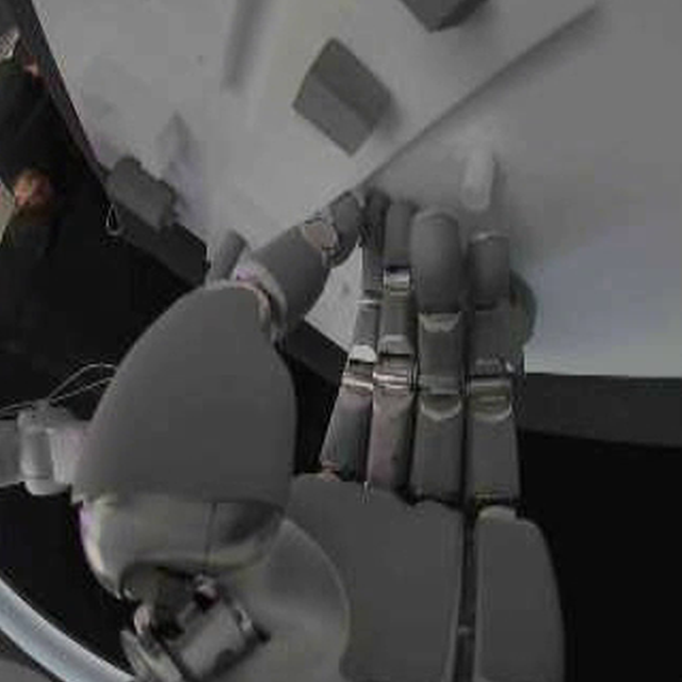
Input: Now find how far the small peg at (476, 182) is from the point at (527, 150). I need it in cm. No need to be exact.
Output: about 2cm
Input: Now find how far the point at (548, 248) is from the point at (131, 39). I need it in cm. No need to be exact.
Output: about 20cm
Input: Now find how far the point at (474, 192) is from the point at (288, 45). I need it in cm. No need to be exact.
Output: about 7cm
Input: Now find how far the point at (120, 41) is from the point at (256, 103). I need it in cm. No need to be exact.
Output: about 8cm
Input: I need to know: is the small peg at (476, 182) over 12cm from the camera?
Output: no
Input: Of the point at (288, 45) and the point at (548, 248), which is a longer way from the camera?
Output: the point at (548, 248)
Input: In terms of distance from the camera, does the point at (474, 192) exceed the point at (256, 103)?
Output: no
